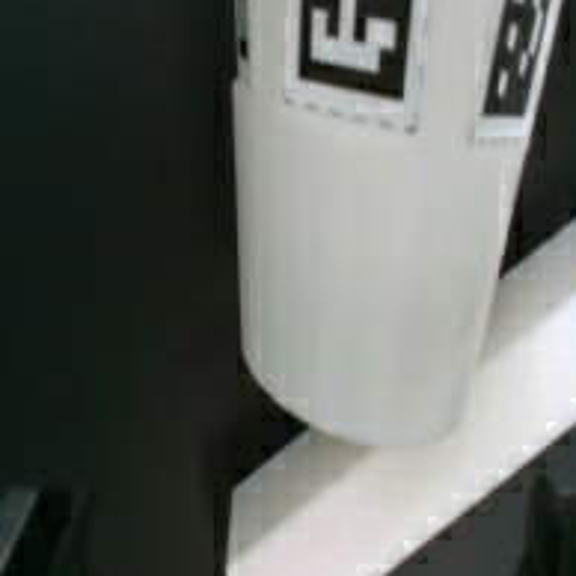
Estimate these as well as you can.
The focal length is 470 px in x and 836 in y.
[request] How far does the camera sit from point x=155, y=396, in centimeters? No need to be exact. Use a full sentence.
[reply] From where the picture was taken, point x=155, y=396 is about 16 cm away.
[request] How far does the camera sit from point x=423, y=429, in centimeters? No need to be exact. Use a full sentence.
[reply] From where the picture was taken, point x=423, y=429 is about 10 cm away.
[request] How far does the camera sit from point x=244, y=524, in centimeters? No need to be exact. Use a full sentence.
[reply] From where the picture was taken, point x=244, y=524 is about 14 cm away.
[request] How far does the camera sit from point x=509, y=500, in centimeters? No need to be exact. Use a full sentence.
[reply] From where the picture was taken, point x=509, y=500 is about 17 cm away.
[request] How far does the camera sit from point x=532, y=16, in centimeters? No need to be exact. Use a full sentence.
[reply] From where the picture was taken, point x=532, y=16 is about 9 cm away.
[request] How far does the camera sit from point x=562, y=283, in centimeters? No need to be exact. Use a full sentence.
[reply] From where the picture was taken, point x=562, y=283 is about 14 cm away.
